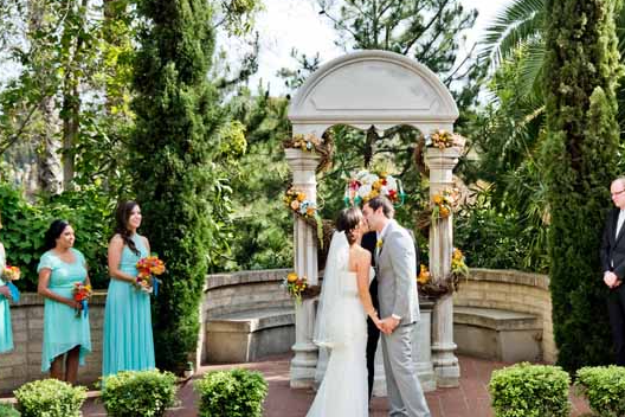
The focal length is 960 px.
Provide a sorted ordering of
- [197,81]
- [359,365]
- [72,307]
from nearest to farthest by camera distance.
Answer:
[359,365]
[72,307]
[197,81]

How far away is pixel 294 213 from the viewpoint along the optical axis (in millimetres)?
9778

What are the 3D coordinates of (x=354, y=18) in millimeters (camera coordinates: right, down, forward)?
(704, -3178, 15979)

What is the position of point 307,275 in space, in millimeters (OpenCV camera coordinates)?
(-54, 684, 9786)

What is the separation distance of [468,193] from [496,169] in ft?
5.72

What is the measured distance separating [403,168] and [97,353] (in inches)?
288

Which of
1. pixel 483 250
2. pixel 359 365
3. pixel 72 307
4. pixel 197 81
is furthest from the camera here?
pixel 483 250

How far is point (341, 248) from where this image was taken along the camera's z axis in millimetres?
7659

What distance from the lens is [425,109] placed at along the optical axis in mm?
9581

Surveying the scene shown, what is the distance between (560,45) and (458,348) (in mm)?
4061

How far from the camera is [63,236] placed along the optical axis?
350 inches

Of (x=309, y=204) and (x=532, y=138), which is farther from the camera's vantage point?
(x=532, y=138)

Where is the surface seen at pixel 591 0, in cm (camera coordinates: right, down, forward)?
(291, -217, 995)

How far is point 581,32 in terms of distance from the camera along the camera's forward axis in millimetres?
9933

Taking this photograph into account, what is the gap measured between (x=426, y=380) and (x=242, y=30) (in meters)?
7.17

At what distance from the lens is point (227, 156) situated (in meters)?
13.7

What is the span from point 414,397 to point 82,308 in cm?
332

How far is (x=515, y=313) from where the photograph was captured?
11.9m

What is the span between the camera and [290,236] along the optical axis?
1491 cm

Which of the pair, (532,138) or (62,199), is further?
(532,138)

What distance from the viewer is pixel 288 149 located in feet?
32.0

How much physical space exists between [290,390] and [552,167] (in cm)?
355

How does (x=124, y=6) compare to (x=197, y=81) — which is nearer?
(x=197, y=81)
